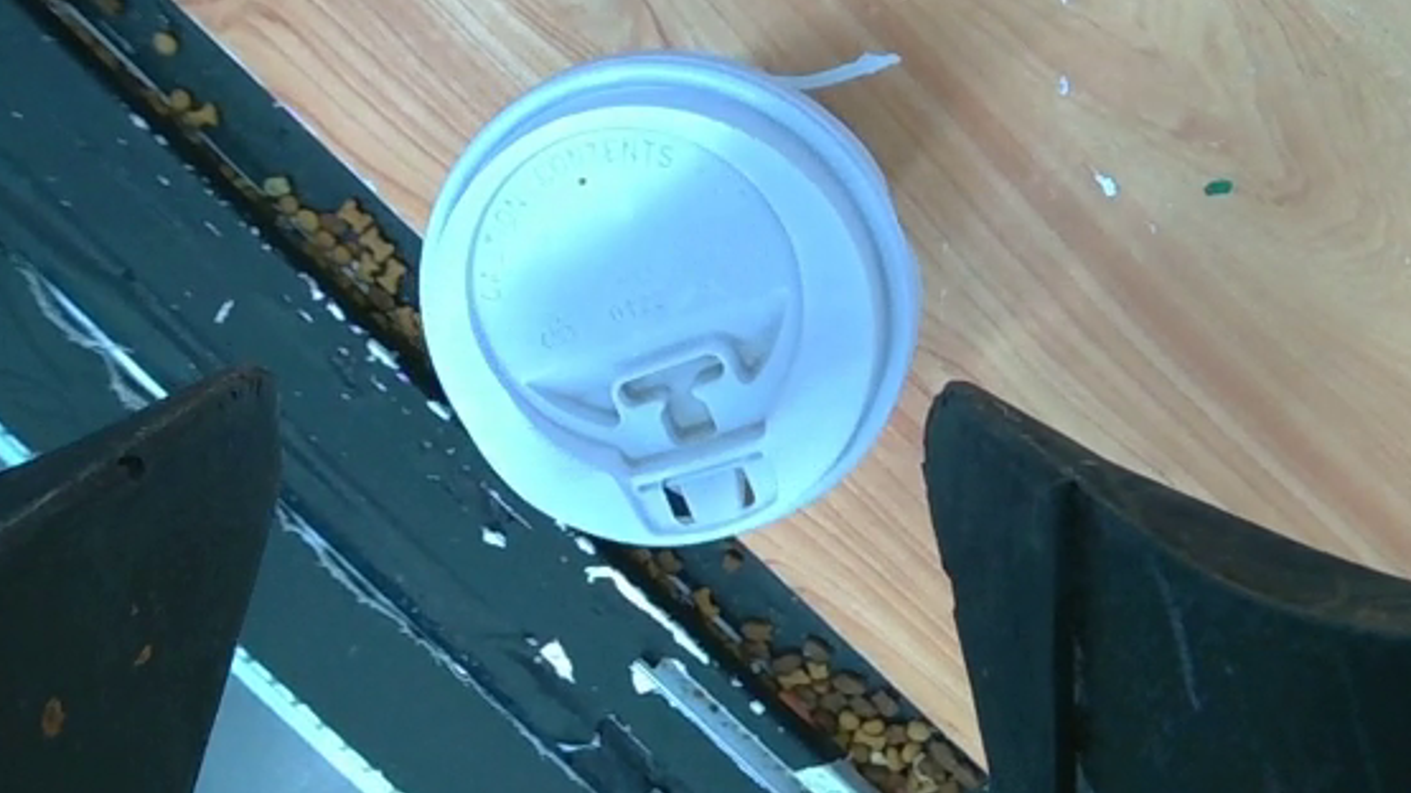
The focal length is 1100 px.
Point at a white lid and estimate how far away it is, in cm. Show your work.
Position in the image: (672, 296)
Opposite edges: (581, 66), (754, 525)
Apparent span = sqrt((754 - 581)^2 + (525 - 66)^2) = 491 px
Physical span: about 8.3 cm
Depth = focal length * physical span / apparent span = 1100 * 8.3 / 491 = 18.6 cm
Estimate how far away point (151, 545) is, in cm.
11.0
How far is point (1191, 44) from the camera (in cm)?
25.0
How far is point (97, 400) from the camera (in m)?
0.34
